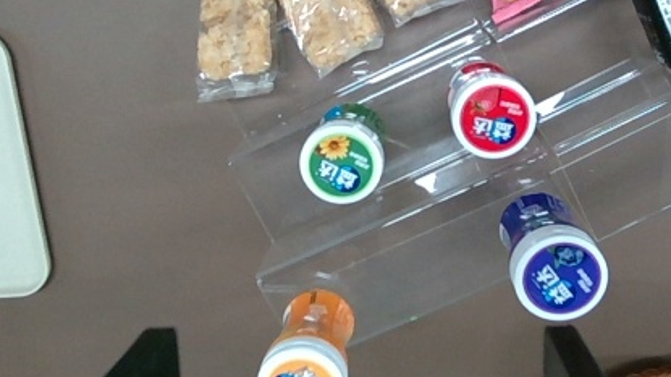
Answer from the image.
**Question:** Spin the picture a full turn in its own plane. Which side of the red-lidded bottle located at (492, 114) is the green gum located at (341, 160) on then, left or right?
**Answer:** left

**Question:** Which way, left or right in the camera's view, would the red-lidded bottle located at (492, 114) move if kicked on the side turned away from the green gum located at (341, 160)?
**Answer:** left

